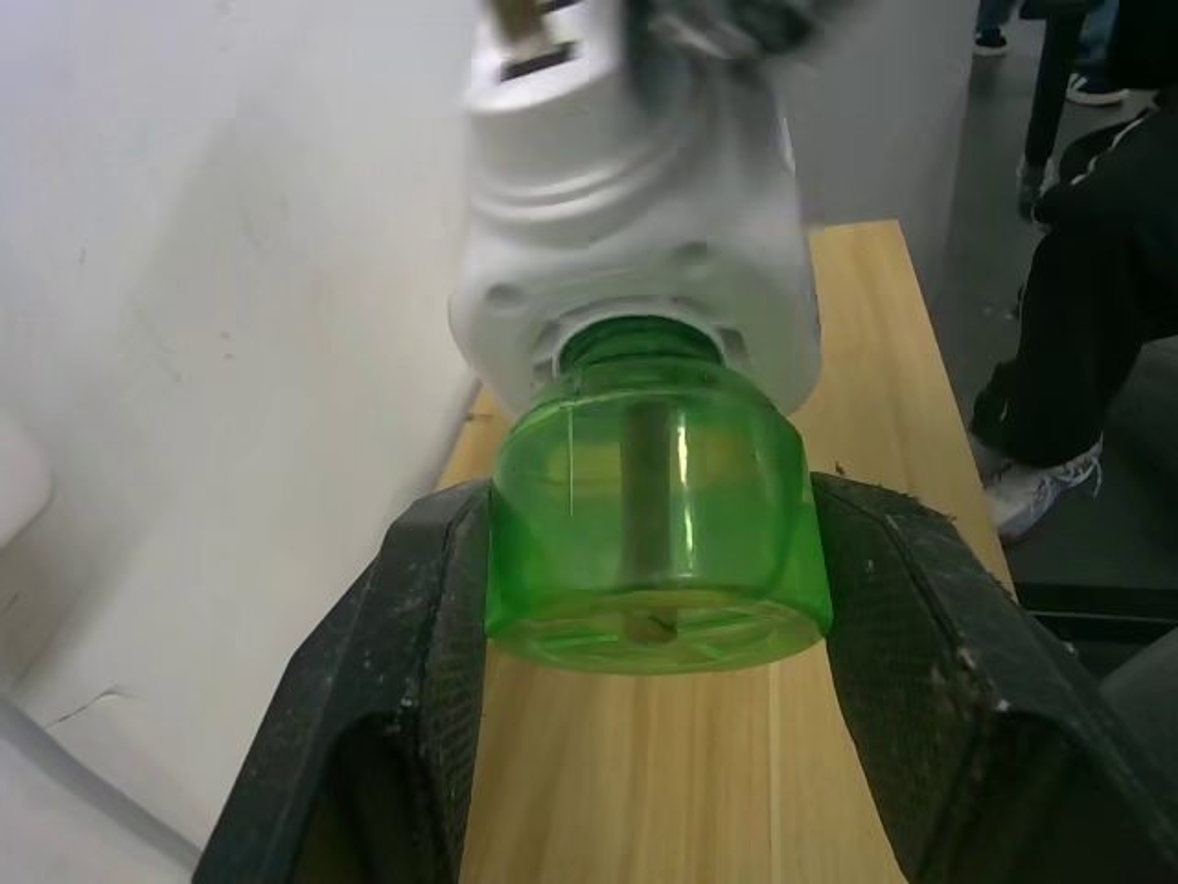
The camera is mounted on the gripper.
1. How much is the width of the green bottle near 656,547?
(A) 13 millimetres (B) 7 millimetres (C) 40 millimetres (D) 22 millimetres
C
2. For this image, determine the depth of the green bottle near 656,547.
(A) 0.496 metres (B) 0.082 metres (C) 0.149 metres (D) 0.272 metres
B
